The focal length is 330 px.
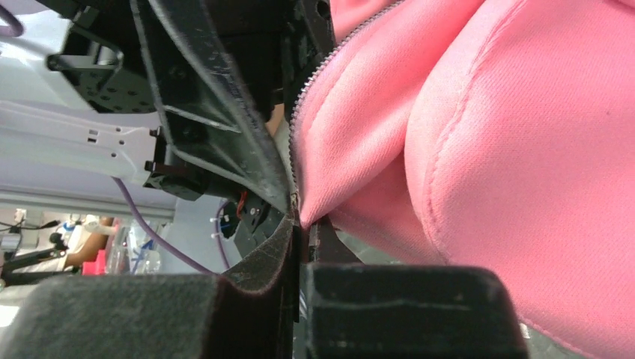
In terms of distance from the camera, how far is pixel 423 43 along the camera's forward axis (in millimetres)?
123

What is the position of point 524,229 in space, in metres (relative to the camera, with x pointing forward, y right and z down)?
(0.112, 0.070, 0.018)

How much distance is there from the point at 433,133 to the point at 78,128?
411mm

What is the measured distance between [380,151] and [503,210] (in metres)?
0.048

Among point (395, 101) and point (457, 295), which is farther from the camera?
point (395, 101)

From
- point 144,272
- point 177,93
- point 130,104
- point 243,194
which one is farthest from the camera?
point 144,272

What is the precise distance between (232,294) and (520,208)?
0.107m

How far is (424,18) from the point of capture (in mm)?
122

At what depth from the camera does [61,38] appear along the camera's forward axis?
23.7 centimetres

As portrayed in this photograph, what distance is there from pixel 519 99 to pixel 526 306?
0.071 m

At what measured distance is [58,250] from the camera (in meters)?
1.186

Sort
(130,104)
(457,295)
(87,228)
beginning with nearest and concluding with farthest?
(457,295) < (130,104) < (87,228)

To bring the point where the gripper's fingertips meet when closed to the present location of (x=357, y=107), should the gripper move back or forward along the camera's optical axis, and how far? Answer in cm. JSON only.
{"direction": "back", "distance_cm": 2.4}

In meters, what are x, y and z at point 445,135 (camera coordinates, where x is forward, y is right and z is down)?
(0.114, 0.043, -0.015)

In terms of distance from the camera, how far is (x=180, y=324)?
3.2 cm

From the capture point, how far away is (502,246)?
112 mm

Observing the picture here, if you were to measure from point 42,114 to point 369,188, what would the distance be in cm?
40.1

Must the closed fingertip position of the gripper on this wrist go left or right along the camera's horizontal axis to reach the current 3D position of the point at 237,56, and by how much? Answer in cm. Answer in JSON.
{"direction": "left", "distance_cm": 3.8}

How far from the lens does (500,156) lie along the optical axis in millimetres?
112

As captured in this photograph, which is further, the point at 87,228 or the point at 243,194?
the point at 87,228

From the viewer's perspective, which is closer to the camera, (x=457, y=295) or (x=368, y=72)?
(x=457, y=295)

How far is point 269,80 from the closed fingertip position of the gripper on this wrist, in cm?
8.4

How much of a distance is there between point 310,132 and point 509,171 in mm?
74

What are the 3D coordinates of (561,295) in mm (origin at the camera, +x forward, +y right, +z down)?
(107, 79, 39)

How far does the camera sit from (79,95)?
25.1 centimetres

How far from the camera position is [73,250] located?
126.2cm

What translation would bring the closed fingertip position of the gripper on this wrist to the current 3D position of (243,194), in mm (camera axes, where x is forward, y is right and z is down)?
(358, -119, 8)
